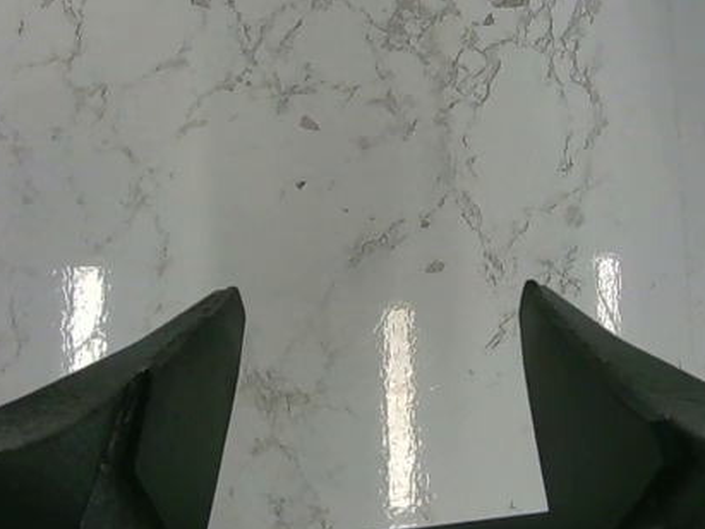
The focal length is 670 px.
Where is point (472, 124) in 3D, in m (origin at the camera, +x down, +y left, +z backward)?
(-0.081, -0.069, -0.381)

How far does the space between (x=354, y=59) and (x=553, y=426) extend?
0.931ft

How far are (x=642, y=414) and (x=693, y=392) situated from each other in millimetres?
13

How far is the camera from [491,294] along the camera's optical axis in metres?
0.380

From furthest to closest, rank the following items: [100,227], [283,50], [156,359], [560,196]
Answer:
[560,196] > [283,50] > [100,227] > [156,359]

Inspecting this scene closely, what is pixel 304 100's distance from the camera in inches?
14.14

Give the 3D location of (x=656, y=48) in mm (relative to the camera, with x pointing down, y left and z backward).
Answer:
(-138, -194, -412)

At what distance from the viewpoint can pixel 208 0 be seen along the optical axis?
34.9 centimetres

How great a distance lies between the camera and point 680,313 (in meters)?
0.408

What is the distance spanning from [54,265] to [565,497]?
0.922 ft

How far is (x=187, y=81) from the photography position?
13.60 inches

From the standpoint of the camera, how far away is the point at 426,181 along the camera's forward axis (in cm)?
37.3

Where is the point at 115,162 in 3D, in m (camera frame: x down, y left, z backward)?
(-0.051, 0.117, -0.337)

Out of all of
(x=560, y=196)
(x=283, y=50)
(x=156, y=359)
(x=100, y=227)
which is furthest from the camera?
(x=560, y=196)

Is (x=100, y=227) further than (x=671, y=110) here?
No

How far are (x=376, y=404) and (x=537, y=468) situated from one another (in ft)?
0.337

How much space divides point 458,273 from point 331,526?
5.85 inches

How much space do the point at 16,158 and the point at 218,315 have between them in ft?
0.805

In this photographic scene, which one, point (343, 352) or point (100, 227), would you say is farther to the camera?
point (343, 352)

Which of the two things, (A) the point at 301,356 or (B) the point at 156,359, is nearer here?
(B) the point at 156,359

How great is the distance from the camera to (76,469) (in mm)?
75

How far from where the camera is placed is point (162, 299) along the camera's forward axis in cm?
34.0

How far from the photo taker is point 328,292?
359 millimetres
